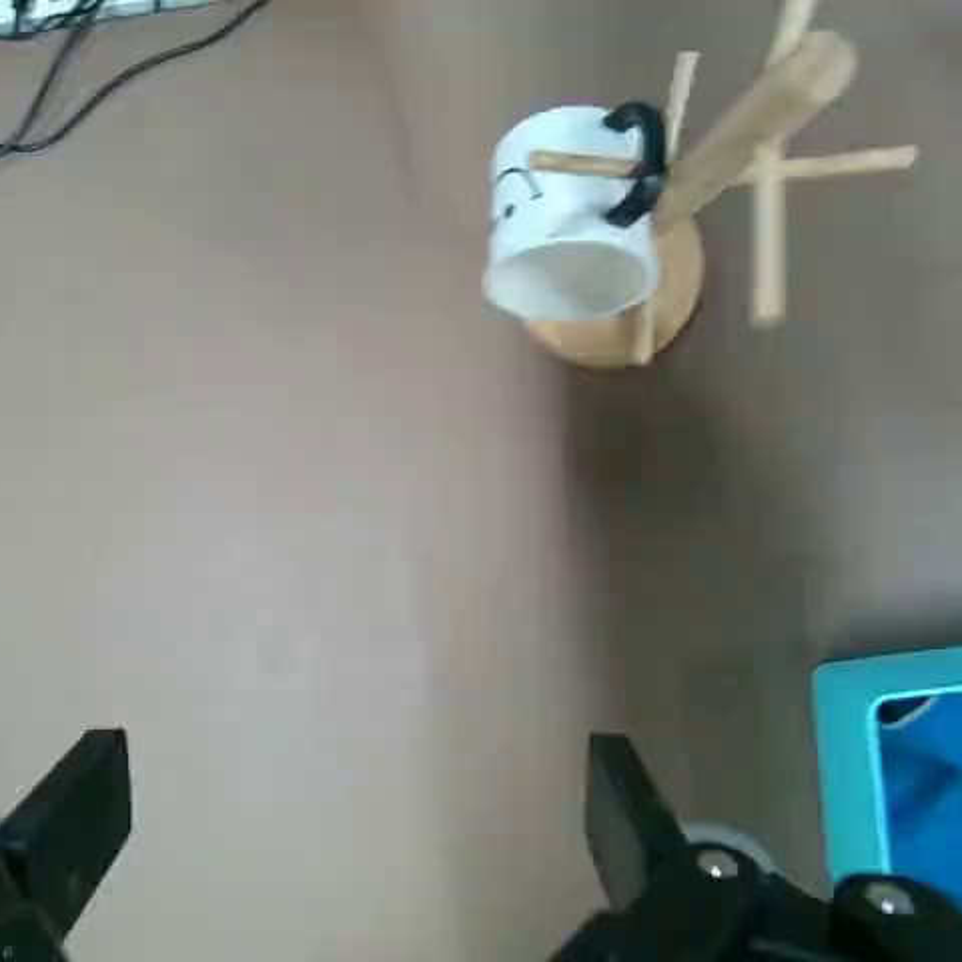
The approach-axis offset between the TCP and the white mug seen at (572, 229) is 10.4 in.
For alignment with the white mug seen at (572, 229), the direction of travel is right.
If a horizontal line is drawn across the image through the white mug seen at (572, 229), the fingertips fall below it.
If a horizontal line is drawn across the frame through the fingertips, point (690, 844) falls below it.
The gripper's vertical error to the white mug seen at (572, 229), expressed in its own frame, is 6.0 in up.
